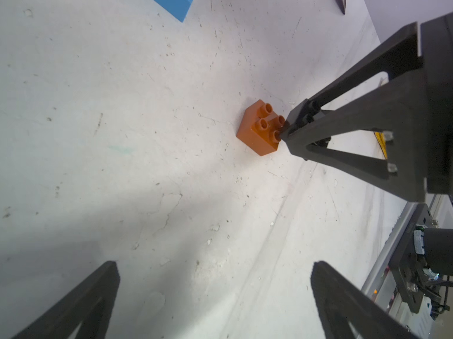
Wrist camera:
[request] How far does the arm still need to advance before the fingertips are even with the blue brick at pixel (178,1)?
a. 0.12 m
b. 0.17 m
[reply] a.
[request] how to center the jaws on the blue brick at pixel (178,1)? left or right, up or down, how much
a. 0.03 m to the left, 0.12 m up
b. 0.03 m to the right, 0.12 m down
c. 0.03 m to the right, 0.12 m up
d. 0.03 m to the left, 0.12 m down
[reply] a.
